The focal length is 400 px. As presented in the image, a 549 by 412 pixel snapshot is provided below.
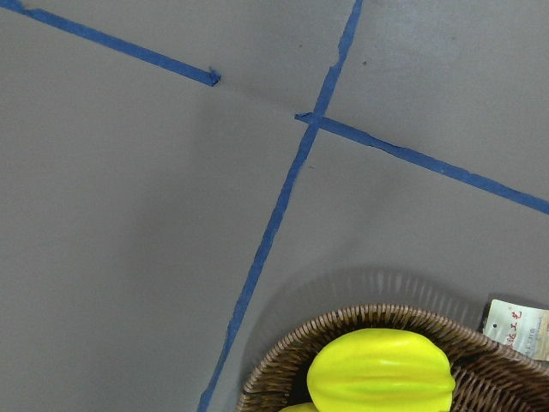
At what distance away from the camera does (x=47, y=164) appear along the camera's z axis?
346 mm

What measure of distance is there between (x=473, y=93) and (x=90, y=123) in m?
0.323

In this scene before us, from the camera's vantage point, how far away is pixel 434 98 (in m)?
0.326

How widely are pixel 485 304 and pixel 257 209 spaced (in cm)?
20.7

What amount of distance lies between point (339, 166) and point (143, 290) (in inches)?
7.89

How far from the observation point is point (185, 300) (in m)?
0.345

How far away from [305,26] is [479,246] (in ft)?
0.765

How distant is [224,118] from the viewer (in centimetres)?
33.6

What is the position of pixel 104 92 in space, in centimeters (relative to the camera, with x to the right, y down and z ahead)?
(-14.7, -9.6, 34.0)

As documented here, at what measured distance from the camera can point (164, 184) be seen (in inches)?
13.44

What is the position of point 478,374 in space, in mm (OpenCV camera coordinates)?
(163, 137, 318)

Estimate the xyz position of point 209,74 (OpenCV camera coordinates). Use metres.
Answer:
(-0.055, -0.110, 0.334)

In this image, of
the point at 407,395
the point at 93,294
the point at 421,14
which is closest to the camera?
the point at 407,395

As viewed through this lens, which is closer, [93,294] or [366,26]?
[366,26]

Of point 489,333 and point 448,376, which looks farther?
point 489,333

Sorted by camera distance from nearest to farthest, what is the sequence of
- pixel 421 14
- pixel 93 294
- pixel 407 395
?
1. pixel 407 395
2. pixel 421 14
3. pixel 93 294

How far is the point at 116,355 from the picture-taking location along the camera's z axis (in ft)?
1.151

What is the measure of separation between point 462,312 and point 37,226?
374 mm

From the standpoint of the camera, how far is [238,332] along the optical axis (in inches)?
13.51

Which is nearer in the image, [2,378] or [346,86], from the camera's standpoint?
[346,86]

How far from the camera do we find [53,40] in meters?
0.340

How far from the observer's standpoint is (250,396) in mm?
302

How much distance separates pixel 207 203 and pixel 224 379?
15.4cm
